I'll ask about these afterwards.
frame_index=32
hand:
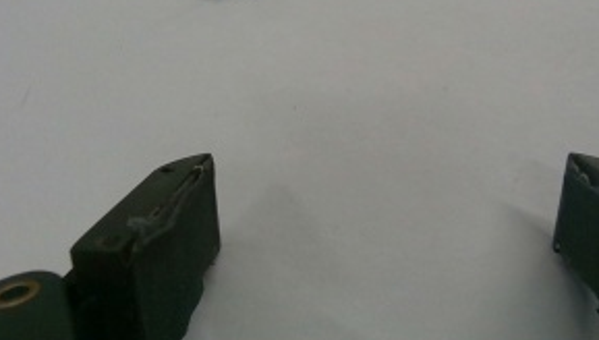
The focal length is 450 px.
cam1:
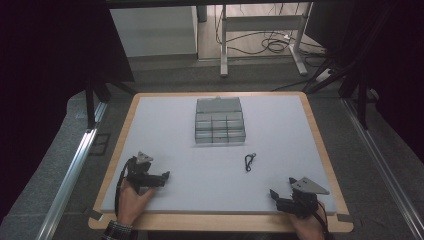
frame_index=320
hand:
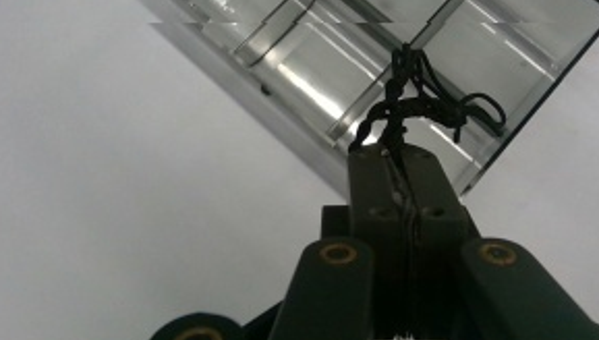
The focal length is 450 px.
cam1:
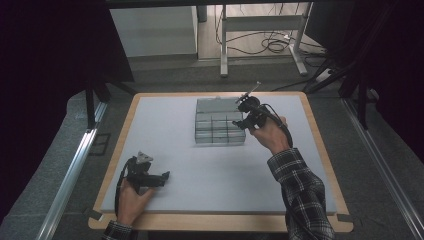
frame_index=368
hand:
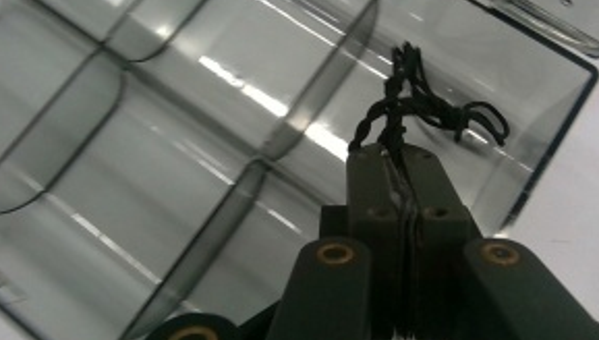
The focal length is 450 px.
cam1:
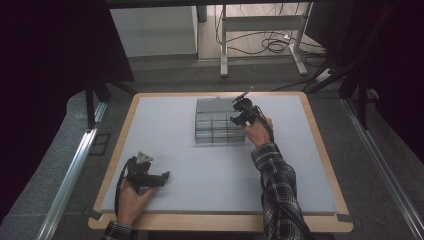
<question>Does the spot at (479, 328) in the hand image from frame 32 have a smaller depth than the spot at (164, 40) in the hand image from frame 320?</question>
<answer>Yes.</answer>
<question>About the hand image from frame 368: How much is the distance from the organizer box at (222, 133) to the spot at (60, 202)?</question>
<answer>5.6 cm.</answer>
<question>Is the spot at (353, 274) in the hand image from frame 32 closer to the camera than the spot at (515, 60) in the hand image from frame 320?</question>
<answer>Yes.</answer>
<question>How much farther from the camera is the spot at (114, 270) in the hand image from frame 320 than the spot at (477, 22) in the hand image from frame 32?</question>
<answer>7.9 cm.</answer>
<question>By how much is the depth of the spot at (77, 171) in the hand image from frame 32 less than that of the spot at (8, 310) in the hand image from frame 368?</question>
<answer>2.6 cm.</answer>
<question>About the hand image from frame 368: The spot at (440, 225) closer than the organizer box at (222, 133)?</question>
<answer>Yes.</answer>
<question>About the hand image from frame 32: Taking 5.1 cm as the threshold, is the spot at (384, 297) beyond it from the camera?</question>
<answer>Yes.</answer>
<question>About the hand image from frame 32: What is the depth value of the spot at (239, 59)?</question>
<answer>14.8 cm.</answer>
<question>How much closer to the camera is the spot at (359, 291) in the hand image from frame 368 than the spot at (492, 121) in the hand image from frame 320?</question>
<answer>14.8 cm.</answer>
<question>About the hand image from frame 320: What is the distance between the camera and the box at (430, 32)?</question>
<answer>21.9 cm.</answer>
